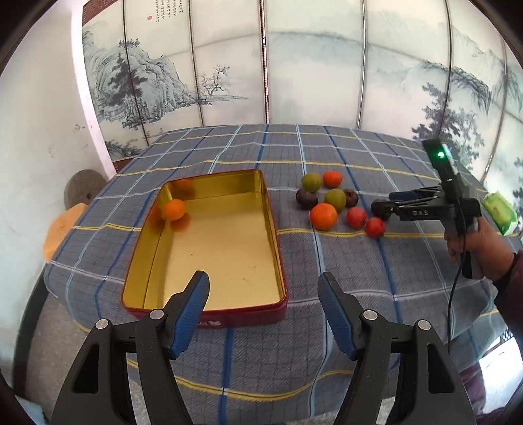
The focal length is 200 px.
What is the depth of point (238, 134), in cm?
61.6
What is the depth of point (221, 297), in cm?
22.1
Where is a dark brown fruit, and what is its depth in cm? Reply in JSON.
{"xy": [378, 208], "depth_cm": 28.6}
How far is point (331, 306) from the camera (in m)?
0.09
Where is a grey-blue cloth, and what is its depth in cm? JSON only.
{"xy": [284, 371], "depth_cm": 15.5}
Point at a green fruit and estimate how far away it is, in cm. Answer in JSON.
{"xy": [311, 182], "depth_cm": 34.1}
